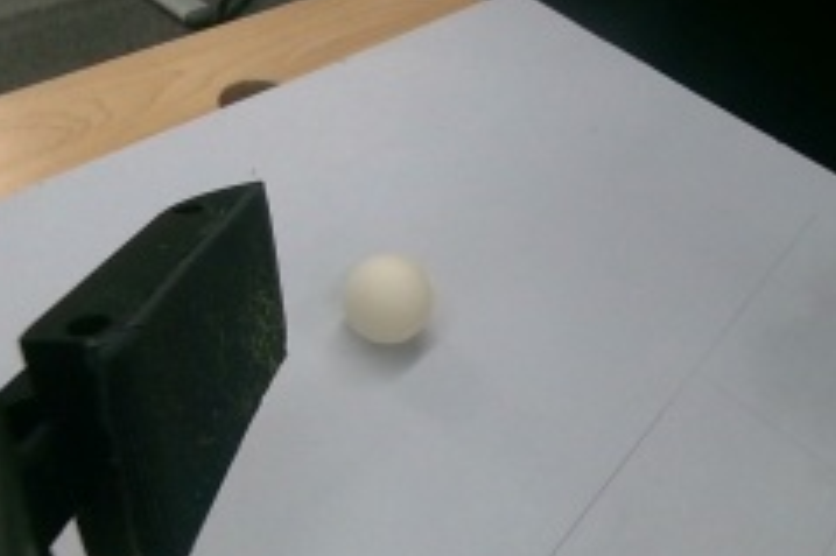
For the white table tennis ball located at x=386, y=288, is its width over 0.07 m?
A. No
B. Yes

A. No

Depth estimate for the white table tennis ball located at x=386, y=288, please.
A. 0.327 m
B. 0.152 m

A. 0.327 m

